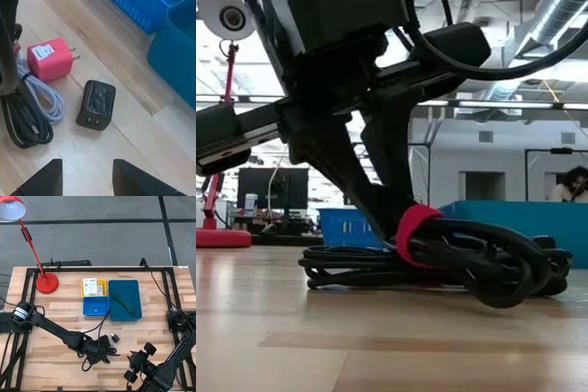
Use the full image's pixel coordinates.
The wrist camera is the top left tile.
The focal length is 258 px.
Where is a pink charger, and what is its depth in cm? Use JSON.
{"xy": [50, 59], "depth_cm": 25.9}
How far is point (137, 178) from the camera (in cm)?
8.4
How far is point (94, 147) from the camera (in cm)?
26.2
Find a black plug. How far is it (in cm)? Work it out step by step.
Position in the image: (96, 103)
Edge pixels: (91, 128), (103, 82)
Apparent size = sqrt((103 - 91)^2 + (128 - 82)^2) = 48 px
Actual size ≈ 4.7 cm
Depth = focal length * actual size / apparent size = 258 * 4.7 / 48 = 25.3 cm
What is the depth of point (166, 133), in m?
0.284
